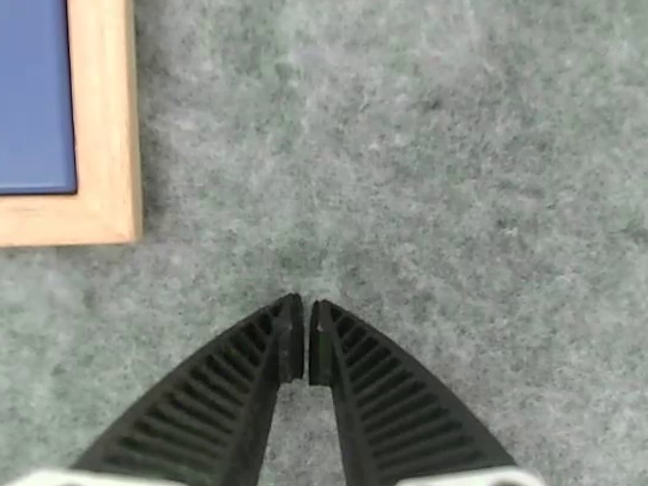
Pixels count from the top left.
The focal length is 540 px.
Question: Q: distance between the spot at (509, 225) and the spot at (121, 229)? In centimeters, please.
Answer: I get 8.8 cm.

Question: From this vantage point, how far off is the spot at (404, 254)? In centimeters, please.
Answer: Roughly 12.6 cm from the viewpoint.

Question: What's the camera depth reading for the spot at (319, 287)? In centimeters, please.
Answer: 12.5 cm or so.

